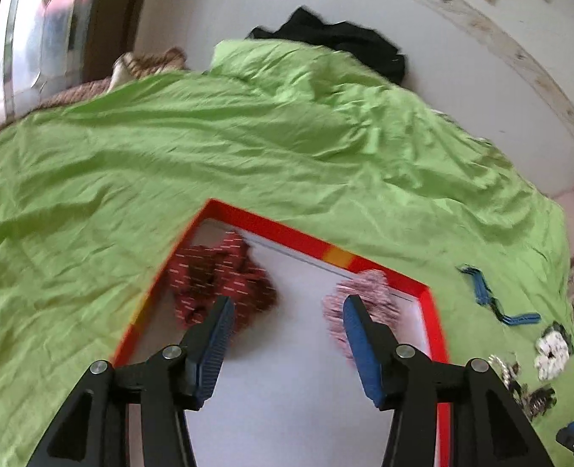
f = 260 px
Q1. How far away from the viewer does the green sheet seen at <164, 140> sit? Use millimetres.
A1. 313 mm or so.

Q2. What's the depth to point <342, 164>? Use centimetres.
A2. I'd estimate 45.5 cm.

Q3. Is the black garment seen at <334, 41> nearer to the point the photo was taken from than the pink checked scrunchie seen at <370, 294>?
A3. no

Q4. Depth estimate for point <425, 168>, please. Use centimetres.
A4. The depth is 45.4 cm.

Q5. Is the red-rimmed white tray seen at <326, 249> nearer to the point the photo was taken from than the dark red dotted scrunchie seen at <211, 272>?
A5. no

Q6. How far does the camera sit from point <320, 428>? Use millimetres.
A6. About 145 mm from the camera.

